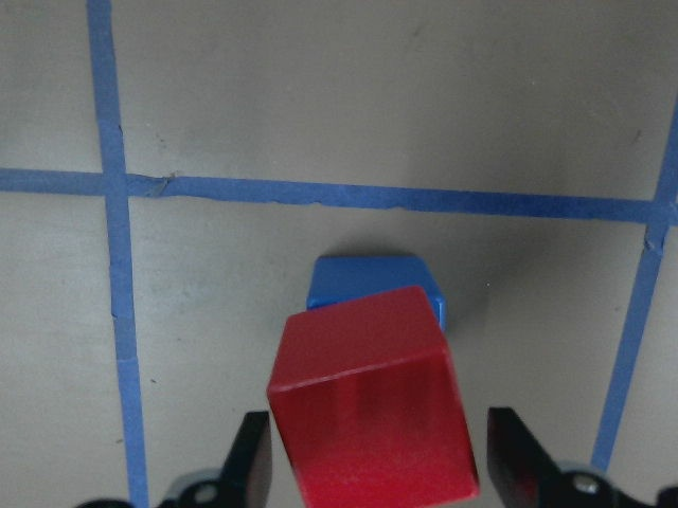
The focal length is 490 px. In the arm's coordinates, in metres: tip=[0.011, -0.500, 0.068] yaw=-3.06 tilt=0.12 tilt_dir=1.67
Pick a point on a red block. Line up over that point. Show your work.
Red block: pixel (366, 401)
Going straight down, the gripper lands at: (377, 432)
Error right in the image ≈ -0.004 m
Error up in the image ≈ 0.026 m
Image right, in the arm's axes = (cos(yaw), sin(yaw)) = (cos(-3.06), sin(-3.06)) = (-0.997, -0.082)
Image up, in the arm's axes = (-sin(yaw), cos(yaw)) = (0.082, -0.997)
Move = error right × image right + error up × image up = -0.004 × (-0.997, -0.082) + 0.026 × (0.082, -0.997) = (0.006, -0.026) m
Goal = tip + move = (0.011, -0.500) + (0.006, -0.026) = (0.017, -0.526) m
Length of the move = √(0.006² + (-0.026)²) = 0.027 m
Lined up before the move (within 0.02 m)? 0.027 ≥ 0.02, so no
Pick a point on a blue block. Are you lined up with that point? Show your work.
Blue block: pixel (342, 277)
Going straight down, the gripper lands at: (377, 432)
Error right in the image ≈ -0.010 m
Error up in the image ≈ 0.042 m
Image right, in the arm's axes = (cos(yaw), sin(yaw)) = (cos(-3.06), sin(-3.06)) = (-0.997, -0.082)
Image up, in the arm's axes = (-sin(yaw), cos(yaw)) = (0.082, -0.997)
Move = error right × image right + error up × image up = -0.010 × (-0.997, -0.082) + 0.042 × (0.082, -0.997) = (0.013, -0.041) m
Goal = tip + move = (0.011, -0.500) + (0.013, -0.041) = (0.024, -0.541) m
Length of the move = √(0.013² + (-0.041)²) = 0.043 m
Lined up (within 0.02 m)? 0.043 ≥ 0.02, so no
